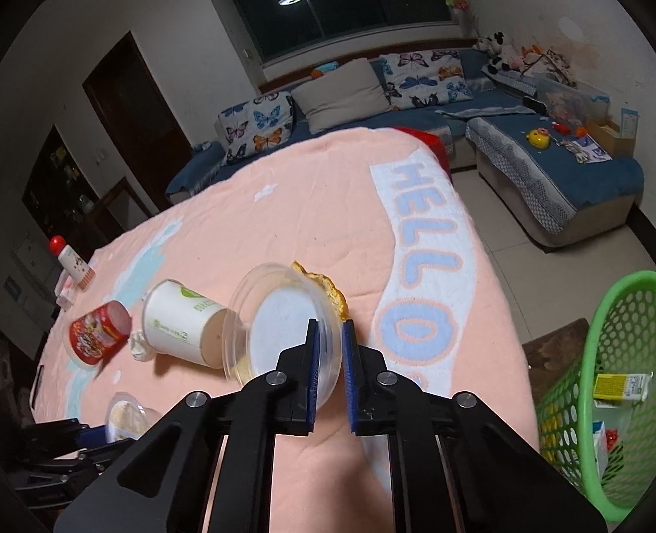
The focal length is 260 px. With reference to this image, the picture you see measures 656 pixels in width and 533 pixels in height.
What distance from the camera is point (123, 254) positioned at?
0.526m

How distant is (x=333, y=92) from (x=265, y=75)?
105.6cm

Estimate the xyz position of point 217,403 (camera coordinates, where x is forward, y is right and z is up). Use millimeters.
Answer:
(69, -35, -43)

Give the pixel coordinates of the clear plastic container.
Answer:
(286, 323)

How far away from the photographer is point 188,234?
0.416 metres

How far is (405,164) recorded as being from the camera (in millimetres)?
331

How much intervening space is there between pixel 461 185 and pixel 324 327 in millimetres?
1431

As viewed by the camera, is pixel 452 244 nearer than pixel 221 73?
Yes

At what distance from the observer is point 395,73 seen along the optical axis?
1370 mm

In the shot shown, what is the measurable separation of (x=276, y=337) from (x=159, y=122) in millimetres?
2620

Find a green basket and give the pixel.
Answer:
[614,386]

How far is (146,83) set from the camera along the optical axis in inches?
57.32

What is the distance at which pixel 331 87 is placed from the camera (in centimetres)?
146.8

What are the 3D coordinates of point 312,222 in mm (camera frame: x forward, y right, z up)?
(303, -18, 52)

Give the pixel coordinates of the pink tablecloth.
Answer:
[328, 226]

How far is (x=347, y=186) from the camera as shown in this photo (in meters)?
0.332

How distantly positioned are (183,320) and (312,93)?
1.812 meters

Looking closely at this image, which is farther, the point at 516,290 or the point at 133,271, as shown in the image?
the point at 516,290

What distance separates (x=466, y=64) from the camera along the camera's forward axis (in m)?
1.275

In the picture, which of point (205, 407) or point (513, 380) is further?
point (513, 380)
